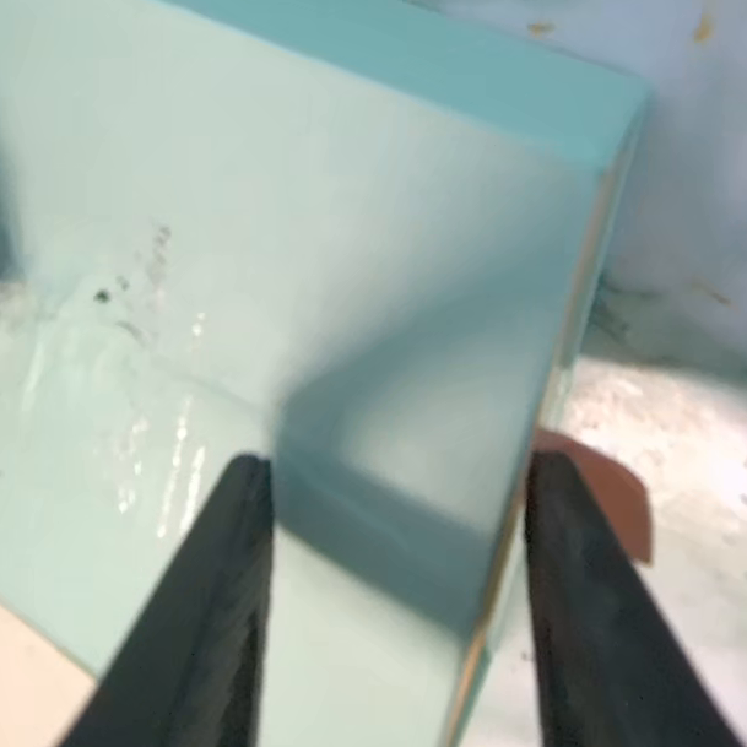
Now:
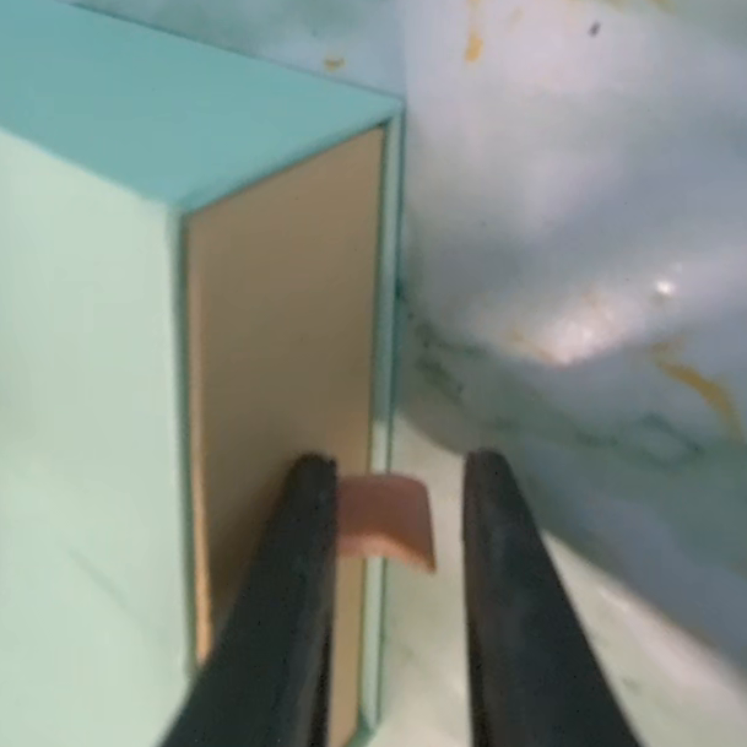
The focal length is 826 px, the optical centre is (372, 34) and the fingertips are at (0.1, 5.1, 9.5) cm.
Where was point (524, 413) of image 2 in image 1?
[692, 351]
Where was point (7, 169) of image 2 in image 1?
[340, 112]
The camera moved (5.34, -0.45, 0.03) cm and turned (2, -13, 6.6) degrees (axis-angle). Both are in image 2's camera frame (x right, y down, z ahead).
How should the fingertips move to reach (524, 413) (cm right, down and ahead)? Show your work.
Match in image 1: (692, 351)
Lens distortion: small
Corrected for the turn = (692, 351) rotated by (-2, 13, -6.6) degrees = (983, 373)
Parallax in x = 983 − 524 = 459 px
Pixels from centre = 983 − 372 = 611 px
Depth = (focal length × move right − pixels from centre × move ahead) ÷ parallax = (826 × 5.34 − 611 × 0.03) ÷ 459 = (4410.84 − 18.33) ÷ 459 = 4392.51 ÷ 459 = 9.6 cm
Right of the camera ≈ 1.7 cm
Down from the camera ≈ 4.1 cm
From the fingertips = (right, down, depth) − fingertips = (1.7, 4.1, 9.6) − (0.1, 5.1, 9.5) = (1.6, -1.0, 0.1) cm
Is that point where the fingertips would close? yes
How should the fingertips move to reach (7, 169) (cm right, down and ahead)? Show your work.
Match in image 1: (340, 112)
Lens distortion: small
Corrected for the turn = (340, 112) rotated by (-2, 13, -6.6) degrees = (540, 135)
Parallax in x = 540 − 7 = 533 px
Pixels from centre = 540 − 372 = 168 px
Depth = (focal length × move right − pixels from centre × move ahead) ÷ parallax = (826 × 5.34 − 168 × 0.03) ÷ 533 = (4410.84 − 5.04) ÷ 533 = 4405.8 ÷ 533 = 8.3 cm
Right of the camera = (x − centre x) × depth ÷ focal length = (7 − 372) × 8.3 ÷ 826 = -3.7 cm
Down from the camera = (y − centre y) × depth ÷ focal length = (169 − 34) × 8.3 ÷ 826 = 1.4 cm
From the fingertips = (right, down, depth) − fingertips = (-3.7, 1.4, 8.3) − (0.1, 5.1, 9.5) = (-3.8, -3.7, -1.2) cm
Is that point where the fingertips would close? no
